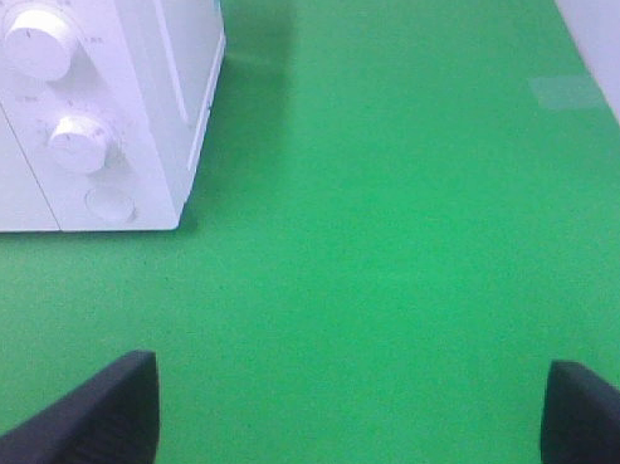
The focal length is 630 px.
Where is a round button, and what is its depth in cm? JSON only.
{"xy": [39, 42], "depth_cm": 36.1}
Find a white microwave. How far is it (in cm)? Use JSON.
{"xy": [89, 57], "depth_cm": 38.7}
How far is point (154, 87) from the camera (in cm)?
43.5
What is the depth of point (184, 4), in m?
0.512
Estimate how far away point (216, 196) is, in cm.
55.0
